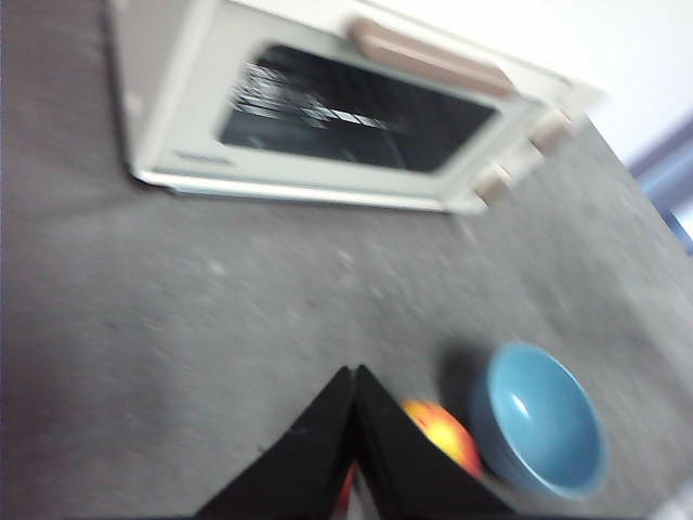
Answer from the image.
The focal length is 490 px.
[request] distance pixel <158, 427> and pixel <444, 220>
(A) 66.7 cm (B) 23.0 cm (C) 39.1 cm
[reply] C
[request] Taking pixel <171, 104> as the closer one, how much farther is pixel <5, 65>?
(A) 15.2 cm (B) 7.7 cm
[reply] B
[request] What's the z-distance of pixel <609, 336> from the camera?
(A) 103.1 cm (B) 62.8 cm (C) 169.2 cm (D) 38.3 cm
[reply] B
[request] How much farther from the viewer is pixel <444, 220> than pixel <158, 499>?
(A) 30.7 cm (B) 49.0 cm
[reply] A
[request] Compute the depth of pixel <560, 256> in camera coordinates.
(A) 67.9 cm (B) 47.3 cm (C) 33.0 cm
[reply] A
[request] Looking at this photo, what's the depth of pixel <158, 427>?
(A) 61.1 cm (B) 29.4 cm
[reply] B
